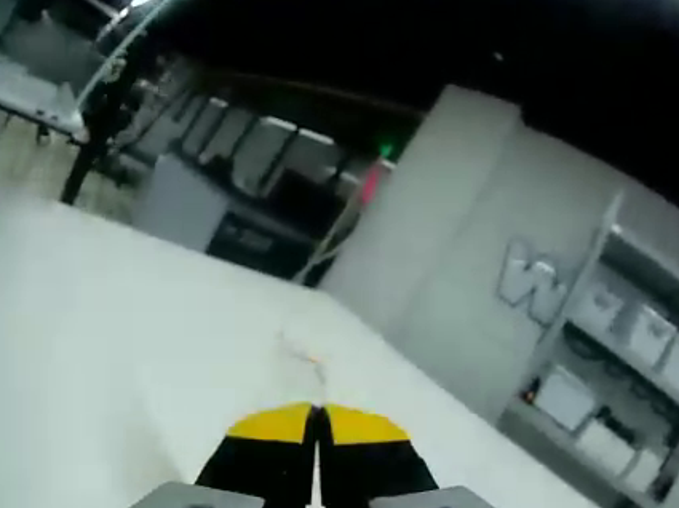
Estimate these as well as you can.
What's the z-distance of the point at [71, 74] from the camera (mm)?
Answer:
2754 millimetres.
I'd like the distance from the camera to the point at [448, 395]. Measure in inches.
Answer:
30.3 inches.
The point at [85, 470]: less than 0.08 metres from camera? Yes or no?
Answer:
No.
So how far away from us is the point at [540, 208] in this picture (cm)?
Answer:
234.8 centimetres.
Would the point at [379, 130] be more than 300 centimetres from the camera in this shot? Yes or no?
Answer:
Yes.
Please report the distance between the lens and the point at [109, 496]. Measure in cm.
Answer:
12.3 centimetres.
